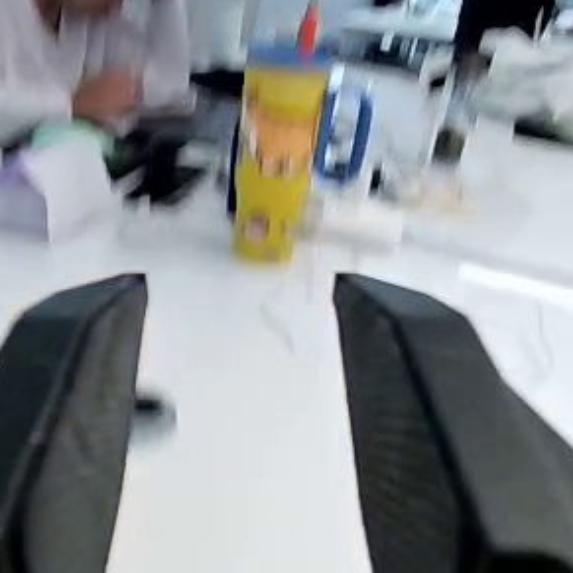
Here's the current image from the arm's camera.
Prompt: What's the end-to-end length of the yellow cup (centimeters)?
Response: Probably 20.3 centimetres.

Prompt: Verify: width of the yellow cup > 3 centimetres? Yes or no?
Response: yes

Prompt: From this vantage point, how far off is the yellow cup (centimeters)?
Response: I'd estimate 55.3 centimetres.

